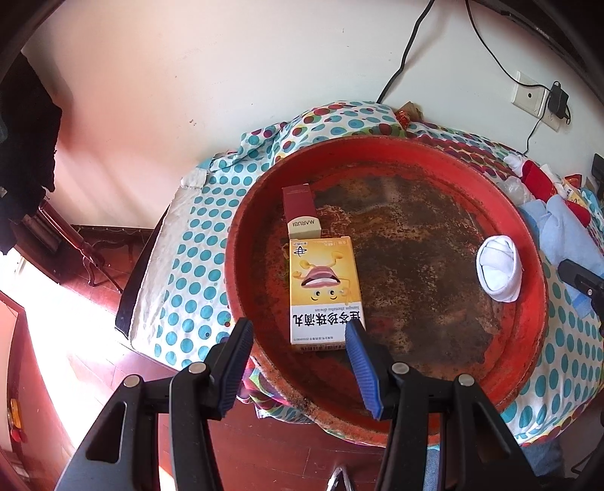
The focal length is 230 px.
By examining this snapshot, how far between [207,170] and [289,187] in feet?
1.27

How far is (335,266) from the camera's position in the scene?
0.563ft

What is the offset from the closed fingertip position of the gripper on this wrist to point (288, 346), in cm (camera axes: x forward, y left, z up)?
(3.7, 0.7, -3.0)

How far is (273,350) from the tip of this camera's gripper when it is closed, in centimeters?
3.7

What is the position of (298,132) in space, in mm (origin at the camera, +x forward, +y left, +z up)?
(342, -1, 213)

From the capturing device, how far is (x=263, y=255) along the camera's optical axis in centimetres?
21.5

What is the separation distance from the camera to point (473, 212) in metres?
0.22

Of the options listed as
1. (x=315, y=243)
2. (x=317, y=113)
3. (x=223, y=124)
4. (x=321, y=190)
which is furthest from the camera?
(x=223, y=124)

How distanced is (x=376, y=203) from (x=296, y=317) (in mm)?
162

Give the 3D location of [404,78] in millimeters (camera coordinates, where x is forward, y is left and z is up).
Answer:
(298, -199, 342)

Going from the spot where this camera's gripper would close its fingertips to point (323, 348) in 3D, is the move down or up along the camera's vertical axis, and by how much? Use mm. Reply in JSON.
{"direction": "down", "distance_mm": 24}

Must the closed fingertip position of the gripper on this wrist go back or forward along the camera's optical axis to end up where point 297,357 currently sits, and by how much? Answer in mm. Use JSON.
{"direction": "forward", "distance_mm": 33}

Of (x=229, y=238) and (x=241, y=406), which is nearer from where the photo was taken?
(x=229, y=238)

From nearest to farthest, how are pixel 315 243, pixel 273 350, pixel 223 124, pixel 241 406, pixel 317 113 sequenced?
pixel 273 350
pixel 315 243
pixel 317 113
pixel 223 124
pixel 241 406

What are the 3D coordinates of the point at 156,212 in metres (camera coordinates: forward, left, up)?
(0.843, 0.606, 0.212)

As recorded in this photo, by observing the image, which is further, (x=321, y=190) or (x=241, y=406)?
(x=241, y=406)

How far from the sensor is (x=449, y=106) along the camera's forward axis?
310 millimetres

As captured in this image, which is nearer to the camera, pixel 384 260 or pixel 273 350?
pixel 273 350

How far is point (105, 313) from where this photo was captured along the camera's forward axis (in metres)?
0.89

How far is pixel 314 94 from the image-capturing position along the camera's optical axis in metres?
0.38

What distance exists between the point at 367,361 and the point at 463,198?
273mm

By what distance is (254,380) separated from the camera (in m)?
0.17

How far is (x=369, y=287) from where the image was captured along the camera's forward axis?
192 millimetres

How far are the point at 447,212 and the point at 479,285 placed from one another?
0.10 metres

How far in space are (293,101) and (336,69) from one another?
0.378ft

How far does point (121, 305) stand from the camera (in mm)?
374

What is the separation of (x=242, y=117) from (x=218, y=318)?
1.414 ft
